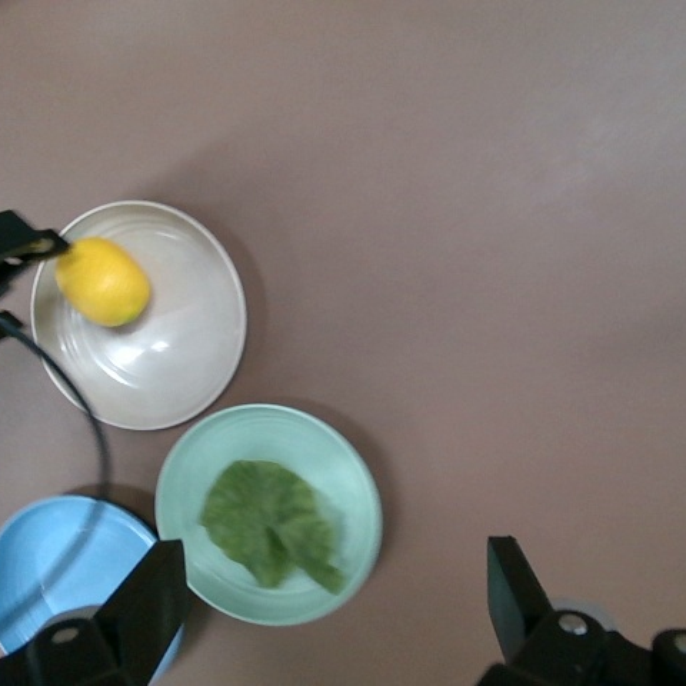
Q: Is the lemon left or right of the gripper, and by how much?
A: Around 20 cm to the left.
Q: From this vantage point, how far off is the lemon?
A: It's roughly 43 cm from the lens.
